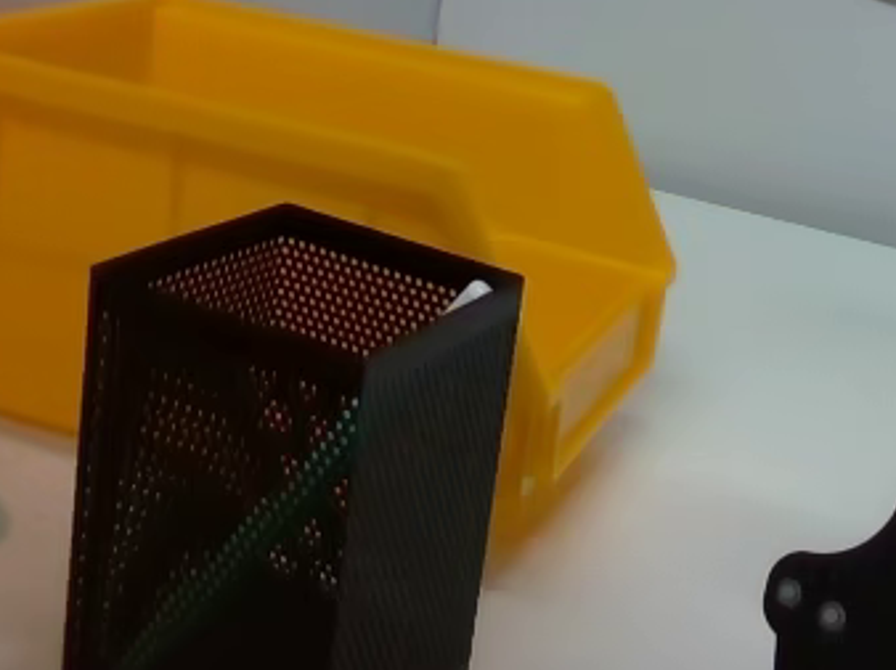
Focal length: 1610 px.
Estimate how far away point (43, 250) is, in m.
0.49
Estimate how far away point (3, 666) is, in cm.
39.5
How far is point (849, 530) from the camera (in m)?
0.53
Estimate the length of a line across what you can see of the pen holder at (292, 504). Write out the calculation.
True span ~ 9.9 cm
Edge pixels: (79, 470), (487, 531)
Apparent span = sqrt((487 - 79)**2 + (531 - 470)**2) = 413 px
